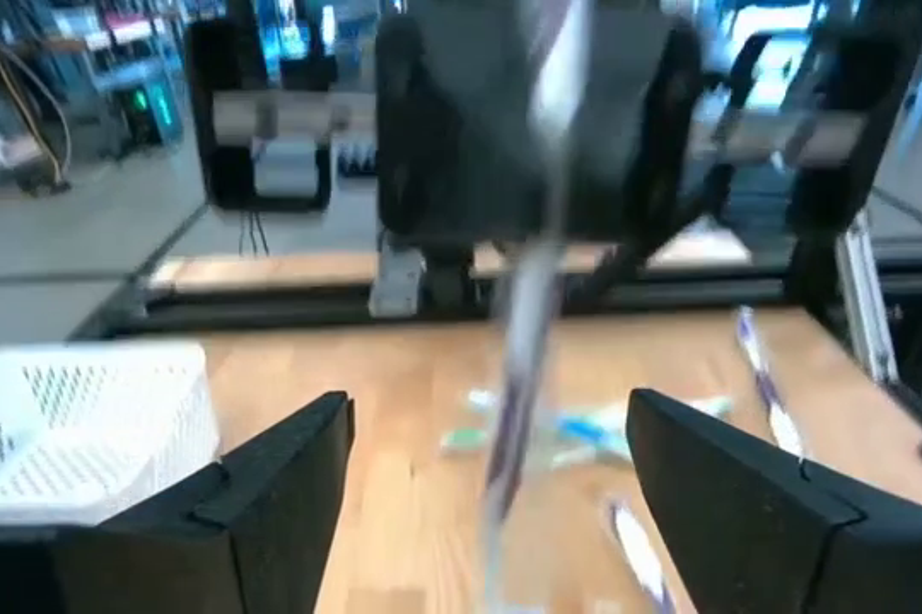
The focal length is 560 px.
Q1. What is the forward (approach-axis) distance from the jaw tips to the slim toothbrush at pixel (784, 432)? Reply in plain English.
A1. That'd be 25.8 cm.

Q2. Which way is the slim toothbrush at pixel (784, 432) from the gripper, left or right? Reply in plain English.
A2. For the slim toothbrush at pixel (784, 432), it's right.

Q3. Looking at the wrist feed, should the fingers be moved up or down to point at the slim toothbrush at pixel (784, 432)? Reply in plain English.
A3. Nudge it down.

